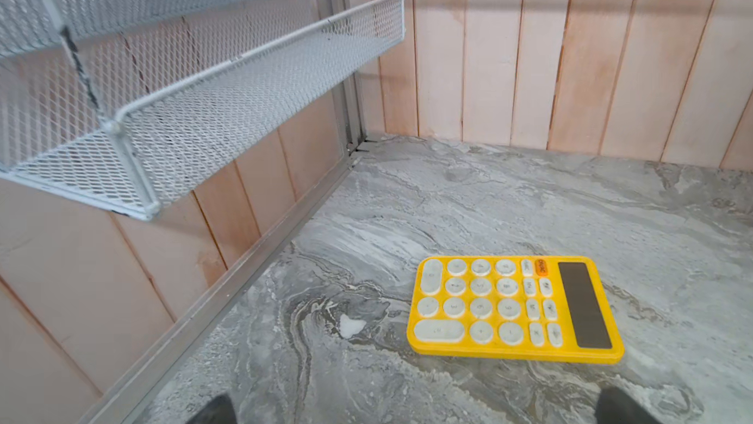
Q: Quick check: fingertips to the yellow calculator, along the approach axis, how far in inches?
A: 5.4
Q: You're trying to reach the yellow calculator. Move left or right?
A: right
